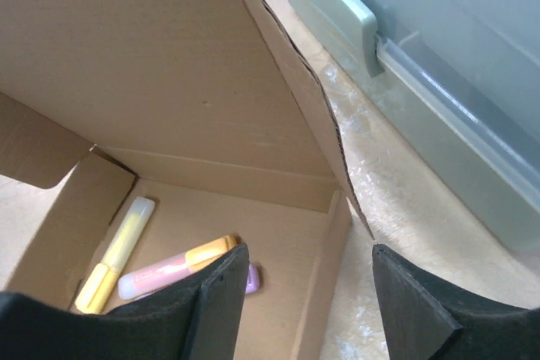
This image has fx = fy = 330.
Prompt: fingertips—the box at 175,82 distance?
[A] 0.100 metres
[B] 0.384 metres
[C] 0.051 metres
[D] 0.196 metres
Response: A

